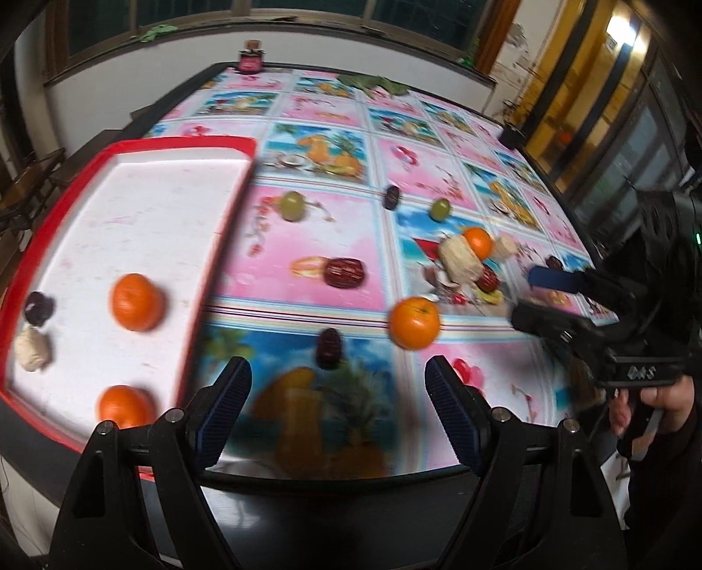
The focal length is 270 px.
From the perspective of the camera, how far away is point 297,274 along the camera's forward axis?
0.657 feet

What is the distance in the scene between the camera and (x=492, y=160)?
423 mm

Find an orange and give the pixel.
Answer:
[413, 322]

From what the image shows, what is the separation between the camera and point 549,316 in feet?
0.379

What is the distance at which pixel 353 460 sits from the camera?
13.7cm

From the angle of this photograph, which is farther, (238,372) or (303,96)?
(303,96)

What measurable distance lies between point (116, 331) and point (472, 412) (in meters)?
0.210

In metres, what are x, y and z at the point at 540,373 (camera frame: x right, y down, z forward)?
(0.191, 0.081, 0.192)

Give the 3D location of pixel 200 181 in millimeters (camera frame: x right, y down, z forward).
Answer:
(-137, -106, 231)

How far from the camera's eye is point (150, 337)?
0.481ft

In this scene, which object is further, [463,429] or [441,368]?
[441,368]

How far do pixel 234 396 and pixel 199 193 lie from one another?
20.8 centimetres

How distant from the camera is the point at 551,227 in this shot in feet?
1.147

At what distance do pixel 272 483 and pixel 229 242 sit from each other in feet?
0.579

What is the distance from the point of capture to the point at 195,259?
186 mm

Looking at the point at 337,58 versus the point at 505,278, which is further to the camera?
the point at 337,58

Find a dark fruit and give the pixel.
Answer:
[38, 307]

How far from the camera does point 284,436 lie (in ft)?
0.454

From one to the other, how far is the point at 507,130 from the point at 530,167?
109 millimetres

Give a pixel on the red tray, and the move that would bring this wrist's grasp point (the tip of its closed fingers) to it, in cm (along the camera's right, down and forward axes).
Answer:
(228,211), offset (-8.0, -9.1, 5.2)

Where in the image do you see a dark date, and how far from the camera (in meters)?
(329,347), 0.160 meters
